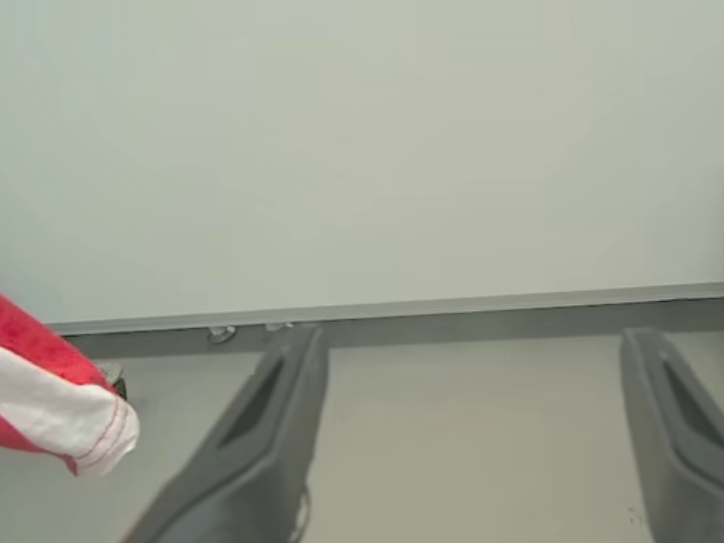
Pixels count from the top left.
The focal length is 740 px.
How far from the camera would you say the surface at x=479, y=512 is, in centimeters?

~68.2 centimeters

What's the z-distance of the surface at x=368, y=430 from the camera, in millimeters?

~816 millimeters

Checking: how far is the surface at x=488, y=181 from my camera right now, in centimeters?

~75.5 centimeters

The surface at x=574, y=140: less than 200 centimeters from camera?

yes

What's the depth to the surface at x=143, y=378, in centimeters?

~101.8 centimeters

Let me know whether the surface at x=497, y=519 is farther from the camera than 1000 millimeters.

no

